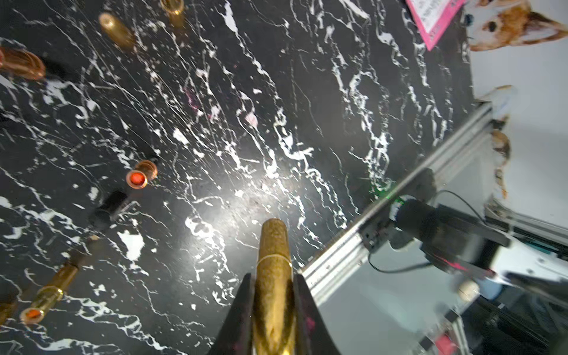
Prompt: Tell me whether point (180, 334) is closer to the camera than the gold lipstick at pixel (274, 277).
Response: Nope.

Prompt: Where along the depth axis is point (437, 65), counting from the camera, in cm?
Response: Approximately 35.6 centimeters.

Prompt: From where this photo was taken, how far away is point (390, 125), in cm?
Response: Approximately 35.2 centimeters.

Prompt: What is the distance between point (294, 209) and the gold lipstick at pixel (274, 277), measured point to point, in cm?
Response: Approximately 23.0 centimeters.

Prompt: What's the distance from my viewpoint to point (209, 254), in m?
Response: Approximately 0.293 meters.

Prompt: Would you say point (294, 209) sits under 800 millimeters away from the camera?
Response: Yep.

